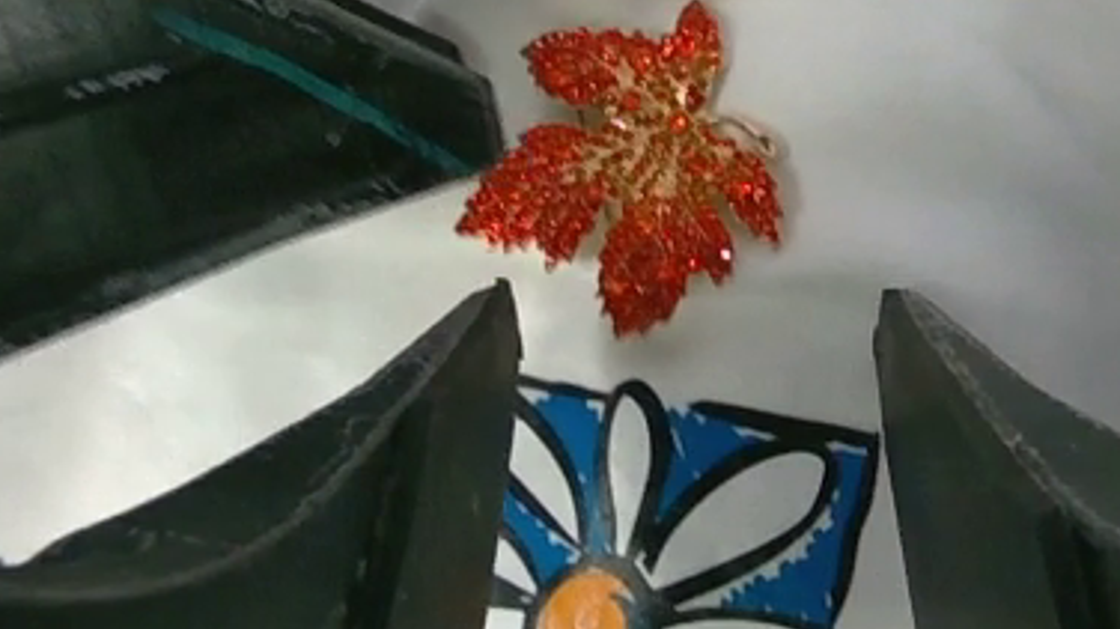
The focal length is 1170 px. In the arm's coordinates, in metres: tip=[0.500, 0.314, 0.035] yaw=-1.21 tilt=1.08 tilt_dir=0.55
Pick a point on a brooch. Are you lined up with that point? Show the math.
Brooch: pixel (647, 156)
Going straight down, the gripper lands at: (726, 327)
Offset right in the picture ≈ -0.010 m
Offset up in the picture ≈ 0.023 m
Picture right, in the arm's axes = (cos(yaw), sin(yaw)) = (cos(-1.21), sin(-1.21)) = (0.353, -0.936)
Picture up, in the arm's axes = (-sin(yaw), cos(yaw)) = (0.936, 0.353)
Move = offset right × picture right + offset up × picture up = -0.010 × (0.353, -0.936) + 0.023 × (0.936, 0.353) = (0.018, 0.017) m
Goal = tip + move = (0.500, 0.314) + (0.018, 0.017) = (0.518, 0.331) m
Length of the move = √(0.018² + 0.017²) = 0.025 m
Lined up (within 0.02 m)? 0.025 ≥ 0.02, so no
